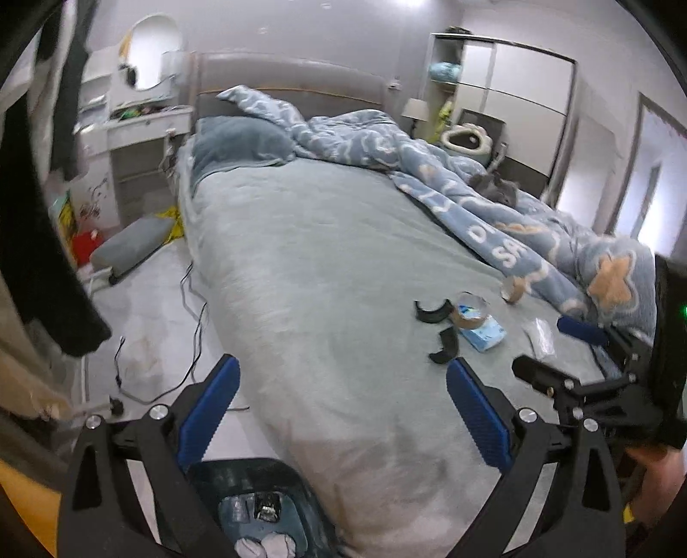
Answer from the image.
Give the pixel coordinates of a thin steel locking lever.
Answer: There isn't a thin steel locking lever in this view.
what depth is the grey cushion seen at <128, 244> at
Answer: About 92.1cm
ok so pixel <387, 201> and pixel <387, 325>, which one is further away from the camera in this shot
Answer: Pixel <387, 201>
